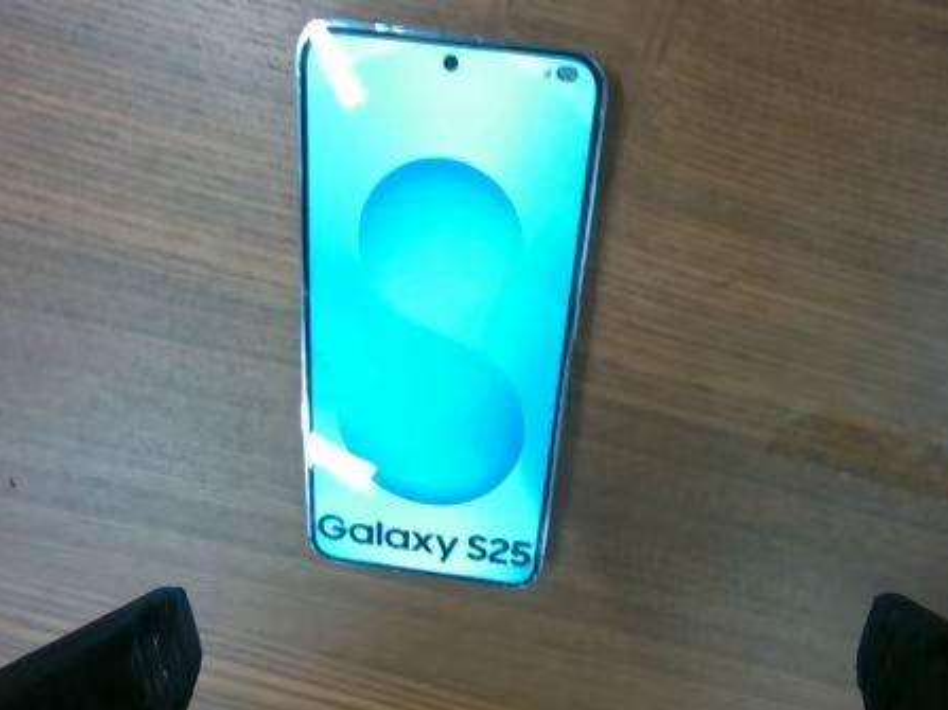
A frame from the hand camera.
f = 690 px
Relative to the gripper, the phone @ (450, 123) is on the left.
The approach-axis offset between the TCP and the phone is 9.9 centimetres.
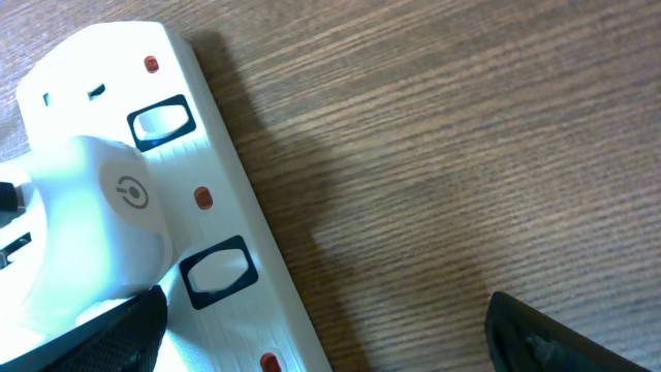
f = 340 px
Relative to the gripper, the red light @ (150, 61) is on the left.
The approach-axis offset between the TCP and the red light @ (150, 61) is 5.2 centimetres.
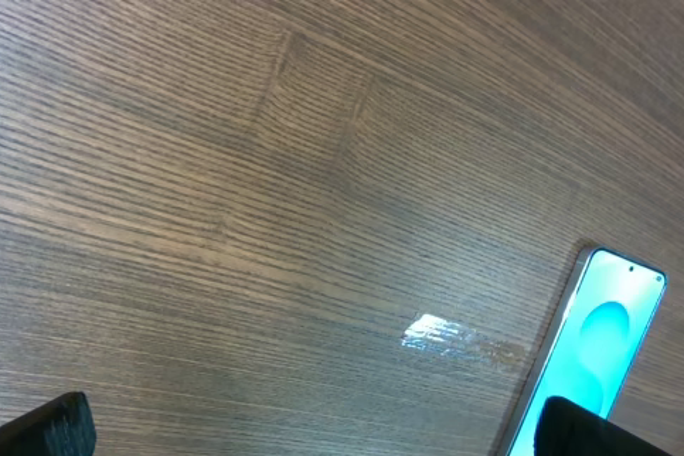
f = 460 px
Relative to the gripper, the phone is on the right.
The approach-axis offset between the TCP and the phone is 15.3 centimetres.
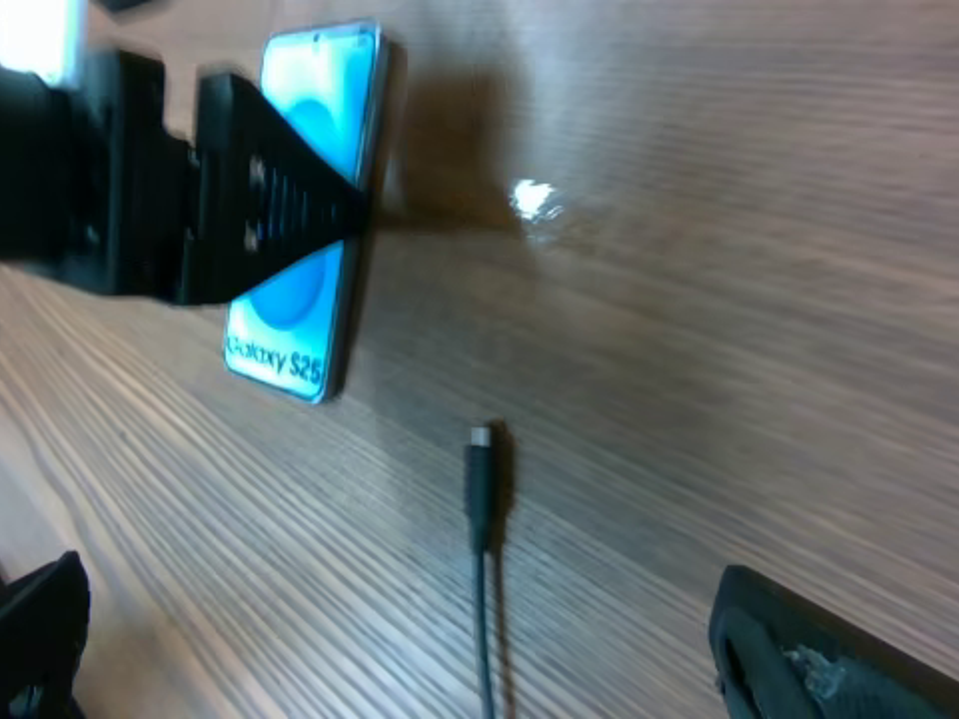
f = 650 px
Relative to the gripper, the phone is on the left.
The approach-axis offset between the TCP and the phone is 20.8 centimetres.
